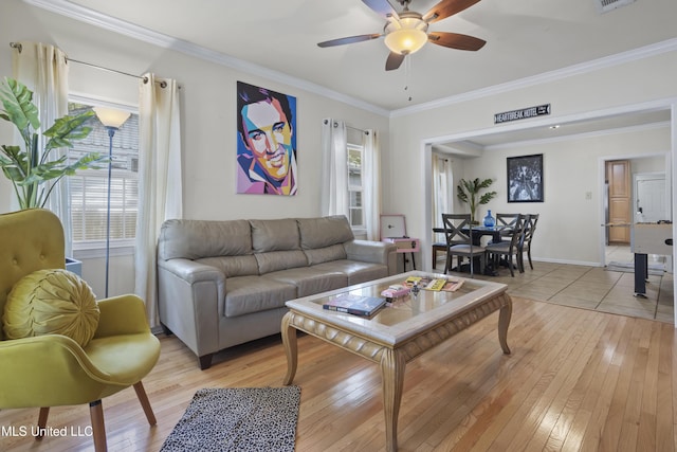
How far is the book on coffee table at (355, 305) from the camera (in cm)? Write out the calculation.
Opposite edges: (324, 302), (382, 308)
Physical size ~ 32.2 cm
Size in pixels = sqrt((382 - 324)**2 + (308 - 302)**2) = 58 px
Focal length ~ 320 px
Distance from the camera = focal length * physical size / size in pixels = 320 * 32.2 / 58 = 177.7 cm
